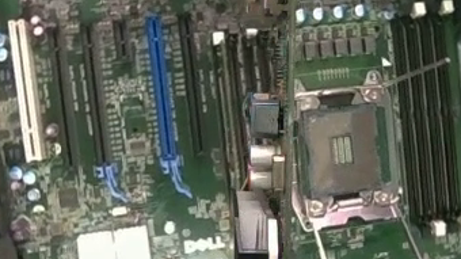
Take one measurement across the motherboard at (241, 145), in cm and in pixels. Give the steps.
True span ≈ 30.3 cm
Edge pixels: (8, 183), (458, 111)
Span in pixels = √((458 − 8)² + (183 − 111)²) = 456 px
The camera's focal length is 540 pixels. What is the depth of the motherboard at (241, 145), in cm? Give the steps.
Distance from the camera = focal length × true span / span in pixels = 540 × 30.3 / 456 = 35.9 cm
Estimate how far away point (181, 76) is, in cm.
34.5
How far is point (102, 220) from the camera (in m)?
0.343
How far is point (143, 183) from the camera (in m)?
0.346
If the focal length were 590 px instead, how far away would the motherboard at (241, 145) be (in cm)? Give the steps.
Distance from the camera = focal length × true span / span in pixels = 590 × 30.3 / 456 = 39.2 cm
